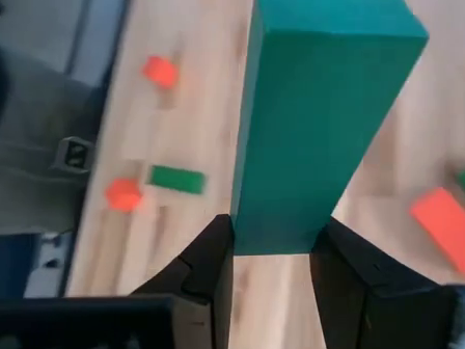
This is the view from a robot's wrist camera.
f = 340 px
Measured across, the red block seen at (122, 195) comes to 2 inches.
